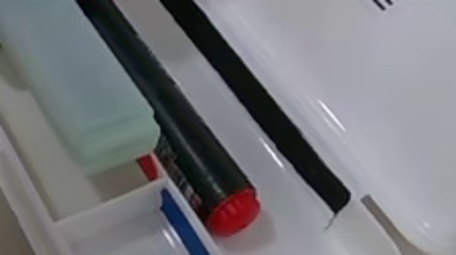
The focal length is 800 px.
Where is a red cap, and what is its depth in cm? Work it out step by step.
Position in the image: (236, 211)
Edge pixels: (209, 230), (256, 199)
Apparent size = √((256 - 209)² + (230 - 199)²) = 56 px
Physical size ≈ 1.7 cm
Distance = focal length · physical size / apparent size = 800 · 1.7 / 56 = 24.3 cm
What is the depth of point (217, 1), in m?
0.300
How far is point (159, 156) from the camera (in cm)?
24.3
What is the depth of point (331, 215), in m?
0.245
